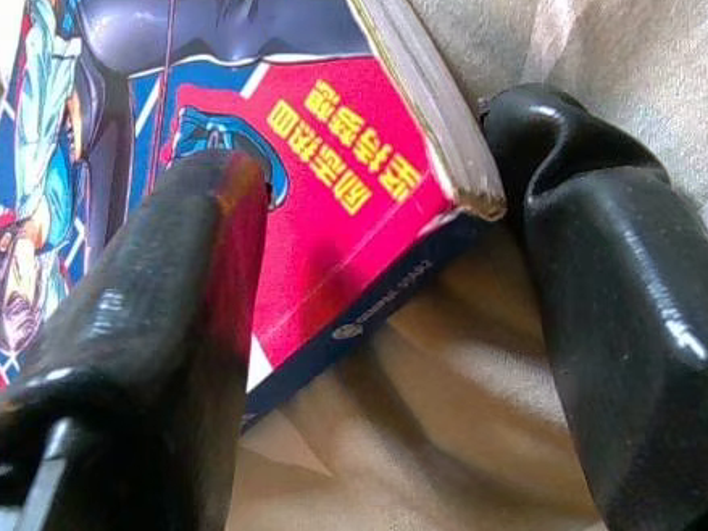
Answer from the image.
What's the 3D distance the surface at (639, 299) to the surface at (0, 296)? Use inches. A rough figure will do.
9 in

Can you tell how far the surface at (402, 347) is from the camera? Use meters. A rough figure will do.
0.11 m

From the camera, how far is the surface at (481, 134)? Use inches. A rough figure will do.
4 in

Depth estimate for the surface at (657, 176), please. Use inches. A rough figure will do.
3 in

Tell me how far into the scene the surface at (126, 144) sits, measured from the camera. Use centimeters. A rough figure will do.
16 cm

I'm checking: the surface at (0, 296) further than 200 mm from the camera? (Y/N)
Y

